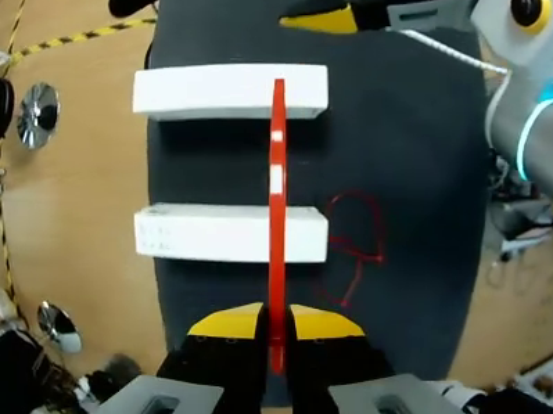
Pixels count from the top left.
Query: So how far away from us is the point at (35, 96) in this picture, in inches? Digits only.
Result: 44.8
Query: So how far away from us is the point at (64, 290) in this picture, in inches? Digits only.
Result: 52.9
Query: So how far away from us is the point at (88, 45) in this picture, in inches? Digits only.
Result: 44.5
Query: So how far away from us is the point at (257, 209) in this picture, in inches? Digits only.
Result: 18.8
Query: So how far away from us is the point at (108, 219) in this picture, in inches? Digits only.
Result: 50.3
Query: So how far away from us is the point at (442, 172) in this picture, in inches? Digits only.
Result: 20.1
